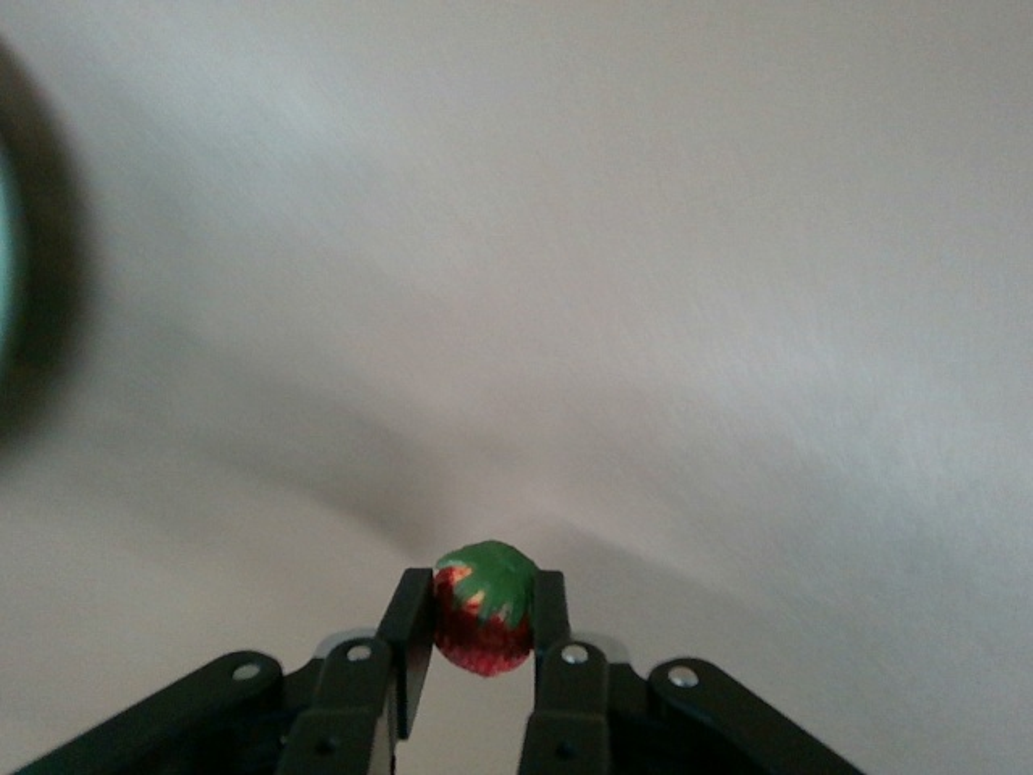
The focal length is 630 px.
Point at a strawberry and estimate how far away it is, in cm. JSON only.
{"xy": [481, 580], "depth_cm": 14.9}
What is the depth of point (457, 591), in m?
0.149
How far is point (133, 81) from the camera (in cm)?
20.1
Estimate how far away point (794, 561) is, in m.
0.218
